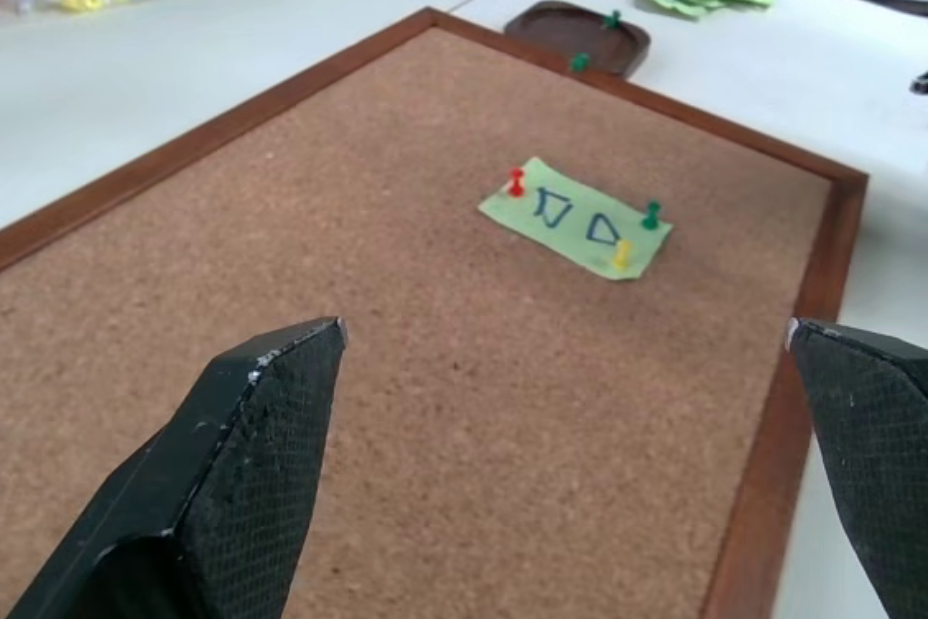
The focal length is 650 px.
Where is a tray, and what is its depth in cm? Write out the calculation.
Position in the image: (580, 37)
Opposite edges: (520, 13), (644, 57)
Span in the image = √((644 − 520)² + (57 − 13)²) = 132 px
Physical span ≈ 9.0 cm
Distance = focal length × physical span ÷ span in the image = 650 × 9.0 ÷ 132 = 44.3 cm
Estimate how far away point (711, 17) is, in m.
0.513
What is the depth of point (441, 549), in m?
0.183
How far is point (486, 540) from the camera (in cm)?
18.7
